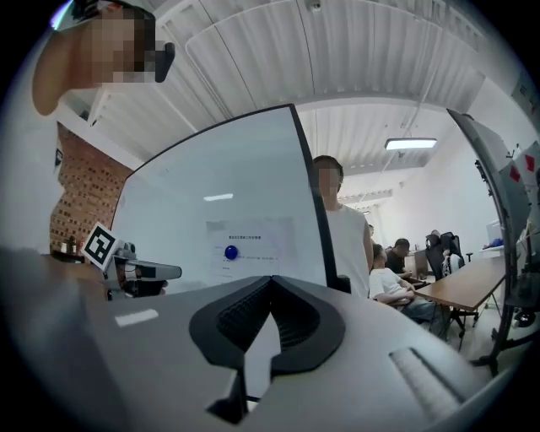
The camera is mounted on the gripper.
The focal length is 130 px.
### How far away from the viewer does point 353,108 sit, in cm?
127.4 cm

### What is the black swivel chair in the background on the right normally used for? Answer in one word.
Sitting

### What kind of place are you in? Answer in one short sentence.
You are indoors in a bright workspace that looks like an office or lab.

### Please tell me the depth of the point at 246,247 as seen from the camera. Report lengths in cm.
25.0 cm

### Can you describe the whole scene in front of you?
Your black gripper is in the foreground, with a large white panel and a small round blue object beyond it. Someone is close by on the left, another person in a white sleeveless top stands near the middle, and more people are seated further back on the right near a wooden table. The ceiling is white and ridged with a bright light, and part of a brick wall shows on the left.

